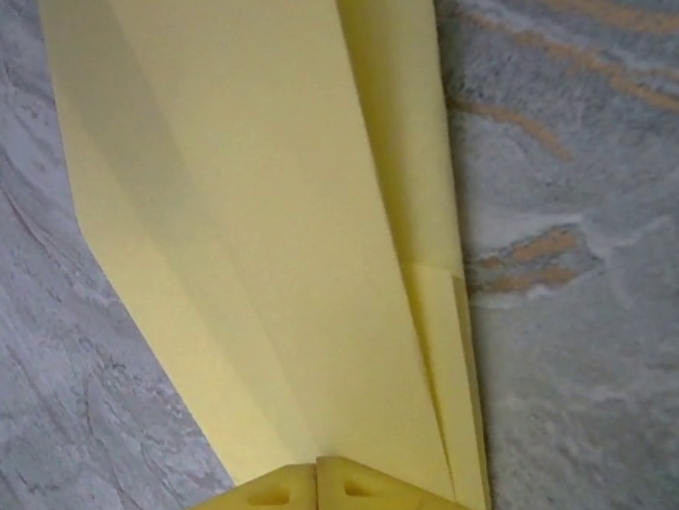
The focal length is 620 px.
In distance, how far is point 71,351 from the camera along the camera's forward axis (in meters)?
0.16

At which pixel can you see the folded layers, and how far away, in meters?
[264, 195], 0.085 meters

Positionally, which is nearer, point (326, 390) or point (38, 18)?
point (326, 390)

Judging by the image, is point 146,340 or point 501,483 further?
point 146,340

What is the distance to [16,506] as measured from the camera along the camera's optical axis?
24.0 centimetres

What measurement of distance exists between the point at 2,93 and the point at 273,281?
10.7cm

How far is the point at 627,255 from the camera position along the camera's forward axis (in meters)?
0.06

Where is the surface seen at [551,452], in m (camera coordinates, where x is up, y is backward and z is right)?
(-0.021, -0.067, 0.023)

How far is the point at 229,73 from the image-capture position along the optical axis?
8.4cm

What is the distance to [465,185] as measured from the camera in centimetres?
6.7

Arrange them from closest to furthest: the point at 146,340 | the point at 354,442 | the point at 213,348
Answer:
the point at 354,442 → the point at 213,348 → the point at 146,340

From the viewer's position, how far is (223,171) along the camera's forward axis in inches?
3.57

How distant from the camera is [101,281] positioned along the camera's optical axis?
13.5cm

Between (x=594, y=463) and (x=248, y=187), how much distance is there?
0.06 meters

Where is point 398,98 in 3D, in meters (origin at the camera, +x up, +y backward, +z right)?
(0.017, -0.068, 0.006)

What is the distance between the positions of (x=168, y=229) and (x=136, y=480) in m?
0.07

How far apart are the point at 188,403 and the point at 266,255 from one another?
0.04m

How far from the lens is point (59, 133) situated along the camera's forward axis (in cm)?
13.3
